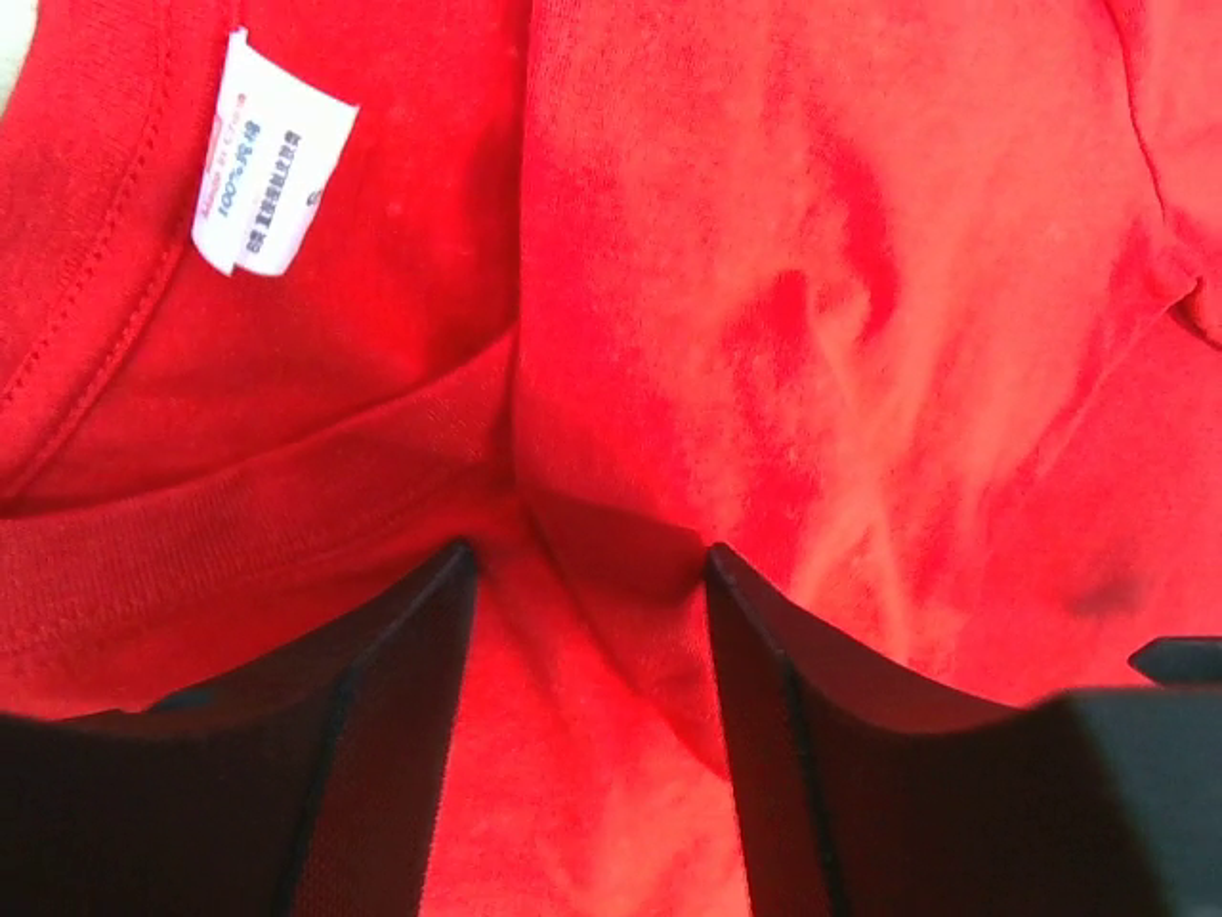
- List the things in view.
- A red garment, a white printed tag and two dark gripper fingers.
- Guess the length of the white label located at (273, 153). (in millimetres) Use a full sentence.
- The maximum extent of the white label located at (273, 153) is roughly 26 millimeters.
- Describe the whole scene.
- Red fabric with folds, creases and stitched seams fills nearly the whole view. A white tag with printed text is attached near the upper left, beside a ribbed-looking band. Two dark gripper fingers extend over the cloth from the lower left and lower right.
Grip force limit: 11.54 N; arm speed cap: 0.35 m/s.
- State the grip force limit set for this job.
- 11.54 N
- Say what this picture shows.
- A close-up view of a crumpled red garment with a white tag, with two dark gripper fingers reaching in from the bottom.
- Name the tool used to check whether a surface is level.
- A spirit level
